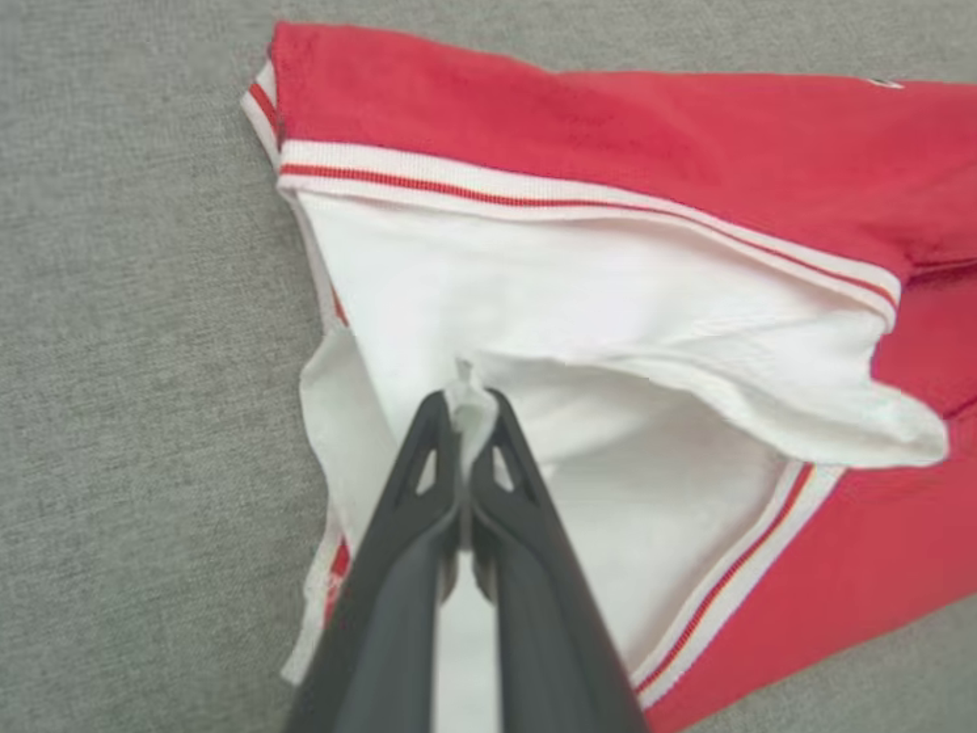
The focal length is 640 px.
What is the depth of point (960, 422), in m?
0.195
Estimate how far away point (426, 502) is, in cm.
8.1
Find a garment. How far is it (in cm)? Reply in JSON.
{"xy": [862, 314], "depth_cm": 16.4}
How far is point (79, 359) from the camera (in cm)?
16.0
